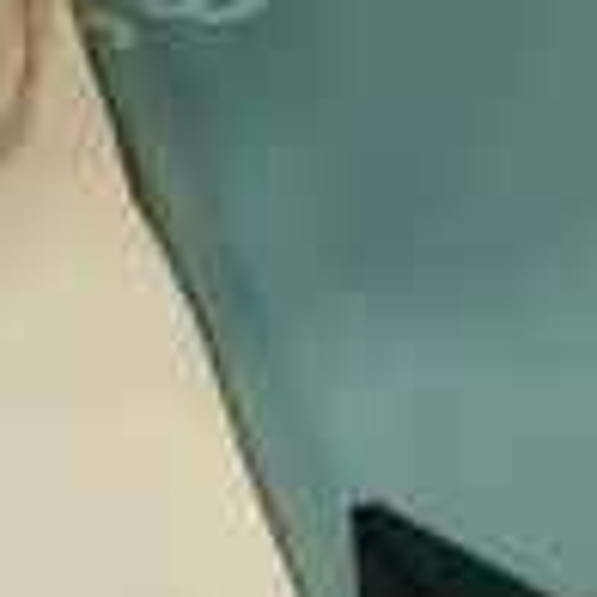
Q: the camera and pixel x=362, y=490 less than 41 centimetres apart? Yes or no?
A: Yes.
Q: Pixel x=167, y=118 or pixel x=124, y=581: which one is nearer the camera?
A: Pixel x=167, y=118.
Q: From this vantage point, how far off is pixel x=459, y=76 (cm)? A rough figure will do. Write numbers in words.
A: Eighteen centimetres.
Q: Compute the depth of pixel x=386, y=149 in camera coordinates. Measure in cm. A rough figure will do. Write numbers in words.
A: Nineteen centimetres.
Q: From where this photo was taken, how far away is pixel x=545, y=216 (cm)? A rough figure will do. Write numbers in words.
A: Nineteen centimetres.
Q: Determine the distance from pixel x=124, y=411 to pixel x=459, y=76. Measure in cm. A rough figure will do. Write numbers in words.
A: Eight centimetres.
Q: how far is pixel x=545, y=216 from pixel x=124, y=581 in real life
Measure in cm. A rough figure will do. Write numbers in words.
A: Ten centimetres.
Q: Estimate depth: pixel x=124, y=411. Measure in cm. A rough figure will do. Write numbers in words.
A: Twenty-two centimetres.
